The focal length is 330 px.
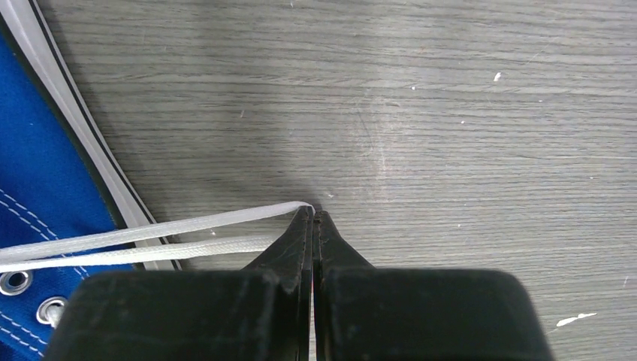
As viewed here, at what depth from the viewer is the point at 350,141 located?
0.14m

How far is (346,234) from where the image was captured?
15.9 cm

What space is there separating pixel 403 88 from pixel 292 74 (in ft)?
0.16

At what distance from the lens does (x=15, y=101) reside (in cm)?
10.3

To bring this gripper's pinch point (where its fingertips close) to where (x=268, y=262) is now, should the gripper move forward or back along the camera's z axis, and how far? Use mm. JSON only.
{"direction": "back", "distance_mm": 63}

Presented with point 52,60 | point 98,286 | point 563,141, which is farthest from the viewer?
point 563,141

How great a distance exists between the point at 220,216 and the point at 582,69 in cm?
18.0

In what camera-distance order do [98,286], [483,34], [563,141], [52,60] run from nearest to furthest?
[98,286]
[52,60]
[483,34]
[563,141]

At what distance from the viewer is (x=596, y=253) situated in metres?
0.19

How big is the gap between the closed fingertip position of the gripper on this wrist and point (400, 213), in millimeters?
44

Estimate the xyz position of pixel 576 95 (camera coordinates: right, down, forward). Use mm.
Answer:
(122, -41, 153)

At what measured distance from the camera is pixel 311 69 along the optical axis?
0.13 m

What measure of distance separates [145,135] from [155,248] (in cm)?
4.6

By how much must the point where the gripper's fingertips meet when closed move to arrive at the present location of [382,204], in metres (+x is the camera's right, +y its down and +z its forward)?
(0.033, -0.006, 0.007)

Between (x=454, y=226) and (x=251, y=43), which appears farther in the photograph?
(x=454, y=226)

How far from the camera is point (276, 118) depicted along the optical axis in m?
0.14

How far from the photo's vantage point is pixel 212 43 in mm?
124

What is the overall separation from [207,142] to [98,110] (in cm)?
4.3

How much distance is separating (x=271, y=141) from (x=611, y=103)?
166 mm

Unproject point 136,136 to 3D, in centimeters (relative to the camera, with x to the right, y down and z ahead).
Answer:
(-7.5, -1.8, 13.1)

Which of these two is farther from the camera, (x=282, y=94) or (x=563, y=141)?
(x=563, y=141)

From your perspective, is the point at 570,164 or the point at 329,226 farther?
the point at 570,164

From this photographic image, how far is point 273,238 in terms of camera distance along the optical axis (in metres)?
0.15

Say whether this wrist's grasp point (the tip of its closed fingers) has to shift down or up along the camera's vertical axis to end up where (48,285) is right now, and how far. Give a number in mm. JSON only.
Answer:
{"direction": "down", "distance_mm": 22}

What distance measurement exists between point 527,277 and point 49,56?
0.24 meters

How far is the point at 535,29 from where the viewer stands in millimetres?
141

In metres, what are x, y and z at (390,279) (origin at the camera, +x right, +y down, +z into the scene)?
(0.007, 0.010, 0.034)
